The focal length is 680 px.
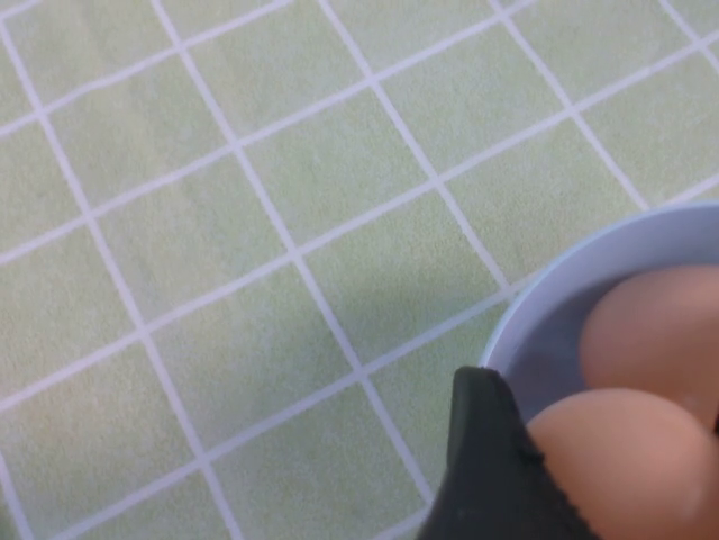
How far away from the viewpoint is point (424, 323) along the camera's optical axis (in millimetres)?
211

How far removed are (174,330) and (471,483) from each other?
0.499 ft

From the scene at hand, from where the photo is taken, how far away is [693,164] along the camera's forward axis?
0.223 metres

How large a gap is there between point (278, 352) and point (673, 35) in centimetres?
17.4

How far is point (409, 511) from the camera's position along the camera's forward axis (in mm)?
193

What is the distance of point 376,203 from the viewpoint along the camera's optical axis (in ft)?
0.739

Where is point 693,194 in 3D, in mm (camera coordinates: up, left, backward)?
(26, -106, -220)

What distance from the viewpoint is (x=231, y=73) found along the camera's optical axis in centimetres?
24.5

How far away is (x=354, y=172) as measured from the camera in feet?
0.752

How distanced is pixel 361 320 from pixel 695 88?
13.8 cm

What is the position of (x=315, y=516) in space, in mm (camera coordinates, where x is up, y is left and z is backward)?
(-68, 13, -194)

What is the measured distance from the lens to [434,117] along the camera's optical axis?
23.4cm

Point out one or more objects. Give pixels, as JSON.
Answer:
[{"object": "egg", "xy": [629, 461]}]

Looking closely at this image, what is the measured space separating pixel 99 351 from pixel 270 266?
5.9cm

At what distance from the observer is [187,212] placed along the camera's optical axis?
8.96 inches
